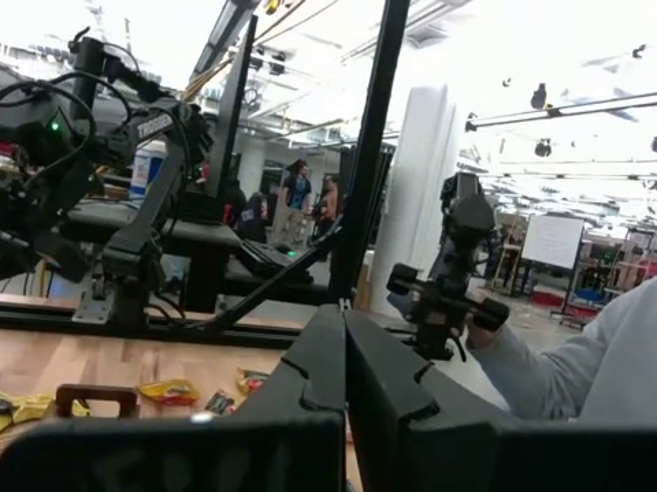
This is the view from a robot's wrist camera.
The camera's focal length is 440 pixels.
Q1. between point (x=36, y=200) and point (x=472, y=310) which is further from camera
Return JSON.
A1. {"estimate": "point (x=472, y=310)"}

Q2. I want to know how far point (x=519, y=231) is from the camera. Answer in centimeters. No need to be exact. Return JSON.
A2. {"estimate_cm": 517}

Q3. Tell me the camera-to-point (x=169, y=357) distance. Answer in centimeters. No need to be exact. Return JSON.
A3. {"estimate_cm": 66}

